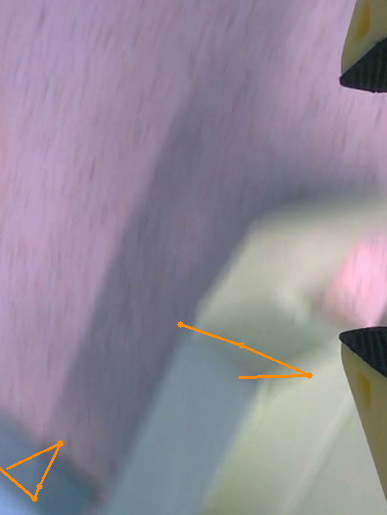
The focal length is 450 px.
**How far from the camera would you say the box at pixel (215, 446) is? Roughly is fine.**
0.15 metres

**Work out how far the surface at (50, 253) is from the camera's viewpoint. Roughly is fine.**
0.28 metres

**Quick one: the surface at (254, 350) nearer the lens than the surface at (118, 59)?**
Yes

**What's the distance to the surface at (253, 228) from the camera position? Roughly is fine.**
0.24 metres

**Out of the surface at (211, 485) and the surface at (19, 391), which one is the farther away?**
The surface at (19, 391)

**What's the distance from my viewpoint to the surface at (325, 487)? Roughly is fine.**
0.26 metres

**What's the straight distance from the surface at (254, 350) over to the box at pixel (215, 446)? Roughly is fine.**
0.03 metres

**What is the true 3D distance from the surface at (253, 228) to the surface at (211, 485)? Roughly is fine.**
0.13 metres

